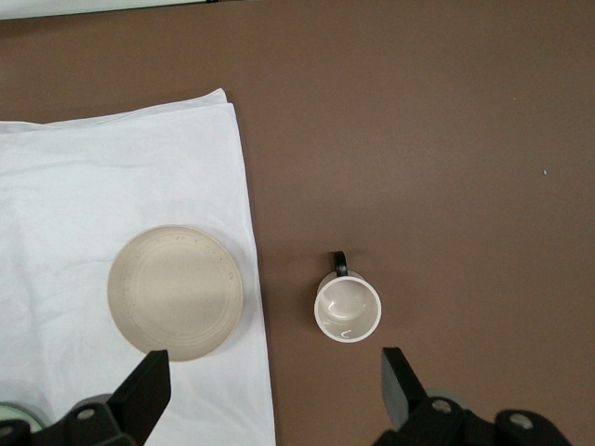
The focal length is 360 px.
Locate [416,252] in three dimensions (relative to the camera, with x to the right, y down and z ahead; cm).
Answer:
(19.2, 4.6, 59.1)

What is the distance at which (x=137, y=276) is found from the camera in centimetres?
60.5

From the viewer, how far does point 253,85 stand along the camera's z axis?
0.595m

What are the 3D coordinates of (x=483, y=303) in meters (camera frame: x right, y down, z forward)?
(0.302, 0.130, 0.588)

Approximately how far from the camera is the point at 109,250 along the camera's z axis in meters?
0.614

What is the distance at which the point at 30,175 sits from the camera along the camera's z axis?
0.616 m

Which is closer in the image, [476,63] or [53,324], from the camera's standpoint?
[476,63]

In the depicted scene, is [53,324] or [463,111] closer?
[463,111]

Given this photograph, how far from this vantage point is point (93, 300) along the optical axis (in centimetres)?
61.8

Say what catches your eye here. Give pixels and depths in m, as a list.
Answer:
- mug (347, 309): 0.593 m

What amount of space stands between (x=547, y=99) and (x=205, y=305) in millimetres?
647

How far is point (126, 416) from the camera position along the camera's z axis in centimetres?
11.3

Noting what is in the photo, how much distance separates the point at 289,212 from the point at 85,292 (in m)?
0.381

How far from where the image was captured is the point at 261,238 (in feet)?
1.979

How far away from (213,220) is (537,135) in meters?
0.545

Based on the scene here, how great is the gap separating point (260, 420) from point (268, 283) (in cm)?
23.5

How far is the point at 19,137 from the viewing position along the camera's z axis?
0.616 meters
